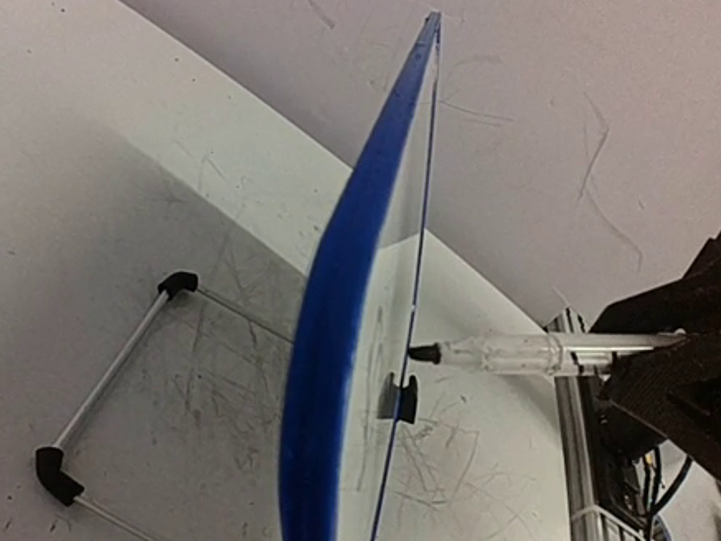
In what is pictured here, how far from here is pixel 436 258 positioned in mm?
576

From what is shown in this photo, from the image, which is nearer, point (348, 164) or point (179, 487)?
point (179, 487)

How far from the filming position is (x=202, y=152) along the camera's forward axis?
0.432 m

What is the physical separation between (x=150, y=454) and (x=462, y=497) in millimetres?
210

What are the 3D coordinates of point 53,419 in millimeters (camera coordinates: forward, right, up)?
(210, -131, -63)

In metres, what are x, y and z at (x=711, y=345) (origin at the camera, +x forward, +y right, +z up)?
(0.122, 0.088, -0.018)

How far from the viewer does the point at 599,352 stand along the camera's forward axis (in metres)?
0.125

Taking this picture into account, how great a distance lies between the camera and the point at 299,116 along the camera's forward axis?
610 mm

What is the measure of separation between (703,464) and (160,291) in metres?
0.275

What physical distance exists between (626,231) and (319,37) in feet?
1.335

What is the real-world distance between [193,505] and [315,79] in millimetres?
480

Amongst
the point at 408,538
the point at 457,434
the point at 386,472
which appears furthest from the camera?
the point at 457,434

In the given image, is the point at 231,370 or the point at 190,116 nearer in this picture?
the point at 231,370

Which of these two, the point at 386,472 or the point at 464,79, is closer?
the point at 386,472

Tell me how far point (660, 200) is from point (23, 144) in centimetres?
62.1

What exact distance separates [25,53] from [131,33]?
152mm

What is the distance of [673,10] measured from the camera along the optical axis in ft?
1.607

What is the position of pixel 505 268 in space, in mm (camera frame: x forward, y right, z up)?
(650, 171, 4)

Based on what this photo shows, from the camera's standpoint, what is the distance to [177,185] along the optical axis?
38.1 centimetres

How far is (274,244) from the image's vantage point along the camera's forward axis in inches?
16.00

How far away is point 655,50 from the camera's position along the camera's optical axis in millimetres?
513

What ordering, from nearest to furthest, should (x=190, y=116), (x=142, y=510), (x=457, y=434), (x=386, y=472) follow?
(x=142, y=510), (x=386, y=472), (x=457, y=434), (x=190, y=116)

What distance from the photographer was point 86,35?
0.449 m
